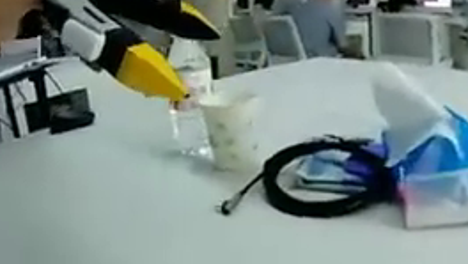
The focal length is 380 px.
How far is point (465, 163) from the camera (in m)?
0.280
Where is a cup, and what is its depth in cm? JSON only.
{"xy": [227, 110], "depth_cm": 41.5}
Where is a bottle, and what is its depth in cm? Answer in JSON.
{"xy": [188, 57], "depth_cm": 46.7}
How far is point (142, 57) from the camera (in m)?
0.232
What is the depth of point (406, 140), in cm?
33.1
